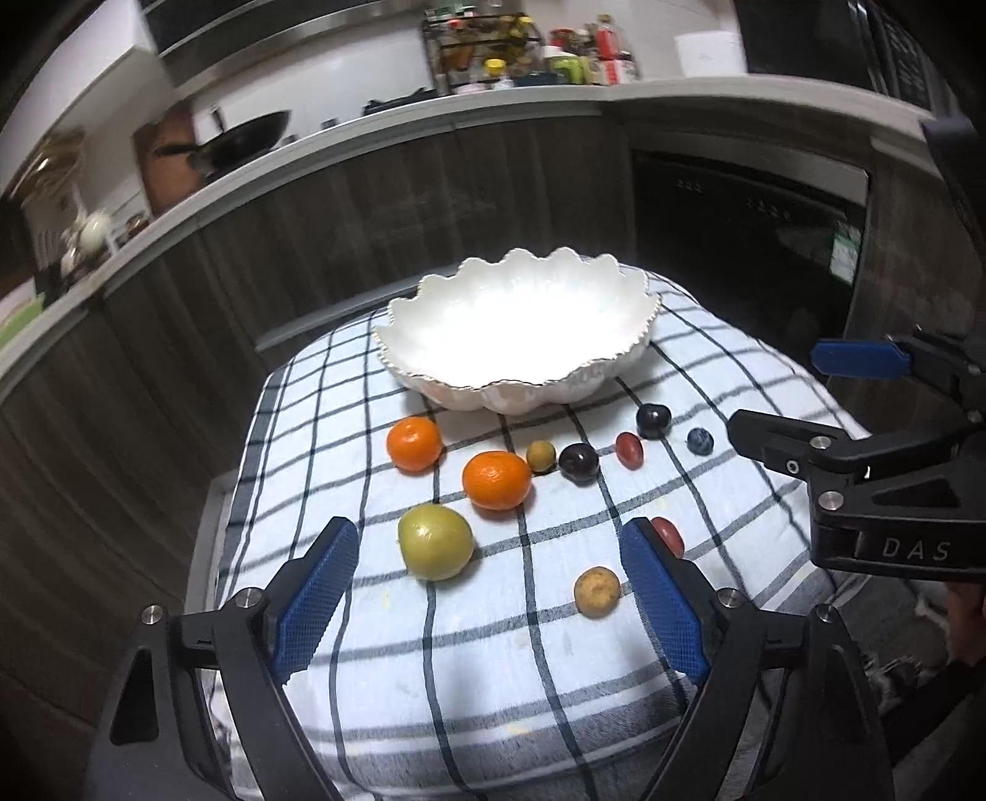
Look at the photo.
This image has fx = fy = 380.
- left or right: which way does the bowl seen at (525, 332) go to reach the blueberry seen at (700, 440)?
(a) left
(b) right
- (b)
- To get the checked cloth seen at (477, 685) over to the blueberry seen at (700, 440), would it have to go right or left in the image?
(a) right
(b) left
- (a)
- Versus the checked cloth seen at (477, 685), is the bowl seen at (525, 332) closer or farther in camera depth?
(a) farther
(b) closer
- (a)
- If the gripper fingers can only open to 0.1 m, is the yellow-green fruit seen at (432, 535) too wide to fit between them?
(a) No
(b) Yes
- (a)
- Would carrying the bowl seen at (525, 332) to the blueberry seen at (700, 440) move it farther from the camera or closer to the camera?
(a) farther
(b) closer
- (b)
- Which horizontal direction in the frame leads the blueberry seen at (700, 440) to the yellow-green fruit seen at (432, 535)?
(a) right
(b) left
- (b)
- In the image, is the checked cloth seen at (477, 685) down or up with respect to the bowl seen at (525, 332)?
(a) up
(b) down
- (b)
- If someone dragged the bowl seen at (525, 332) to the yellow-green fruit seen at (432, 535), would that drag bring the object closer to the camera or farther from it?
(a) closer
(b) farther
- (a)
